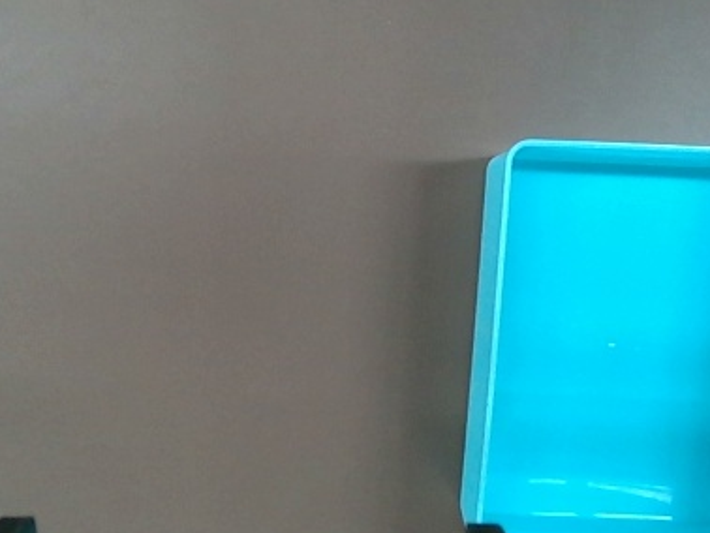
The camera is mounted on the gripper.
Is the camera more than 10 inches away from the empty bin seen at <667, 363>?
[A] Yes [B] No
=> A
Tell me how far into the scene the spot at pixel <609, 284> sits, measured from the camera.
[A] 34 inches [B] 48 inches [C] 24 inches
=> C
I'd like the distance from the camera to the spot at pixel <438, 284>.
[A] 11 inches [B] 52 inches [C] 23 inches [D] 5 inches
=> C
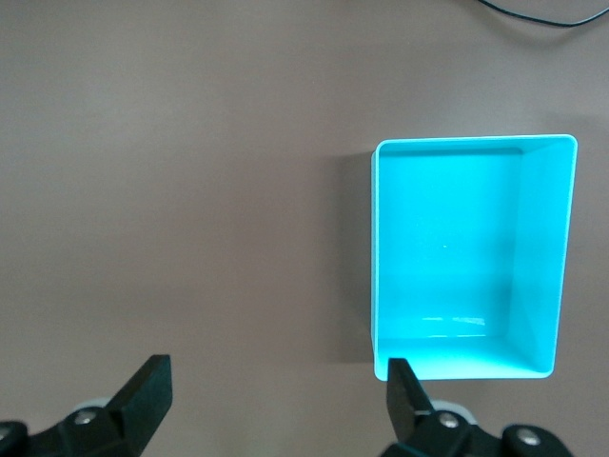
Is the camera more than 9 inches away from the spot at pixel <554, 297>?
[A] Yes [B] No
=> A
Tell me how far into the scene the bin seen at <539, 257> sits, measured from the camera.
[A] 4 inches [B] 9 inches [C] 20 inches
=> C
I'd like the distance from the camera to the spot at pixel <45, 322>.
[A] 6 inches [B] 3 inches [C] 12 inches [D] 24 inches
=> D
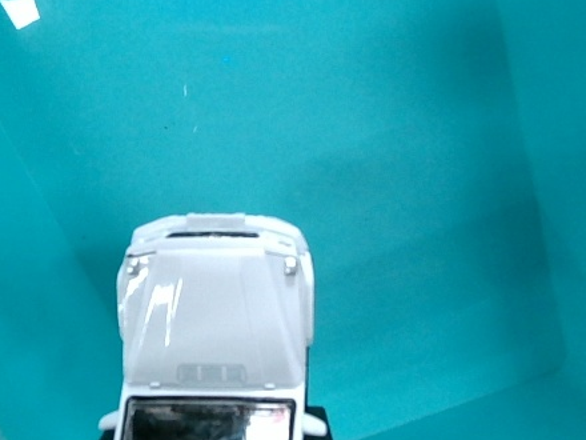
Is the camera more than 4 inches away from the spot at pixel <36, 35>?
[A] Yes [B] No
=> A
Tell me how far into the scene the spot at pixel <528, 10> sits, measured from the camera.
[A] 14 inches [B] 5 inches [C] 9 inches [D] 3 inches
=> C
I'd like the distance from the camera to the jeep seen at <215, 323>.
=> 5 inches
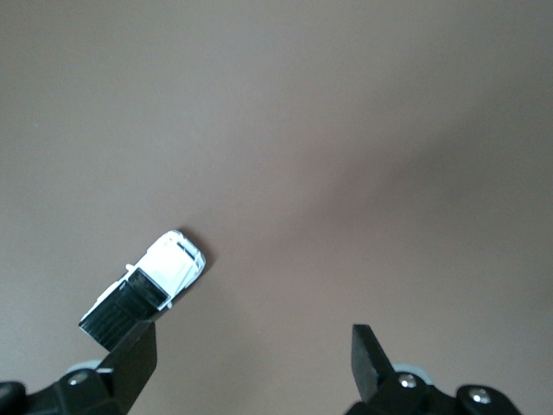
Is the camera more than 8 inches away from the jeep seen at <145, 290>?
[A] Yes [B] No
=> A
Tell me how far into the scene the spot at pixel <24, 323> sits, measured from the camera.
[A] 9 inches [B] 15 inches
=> B
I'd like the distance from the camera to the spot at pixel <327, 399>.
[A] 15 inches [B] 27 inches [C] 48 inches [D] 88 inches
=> A
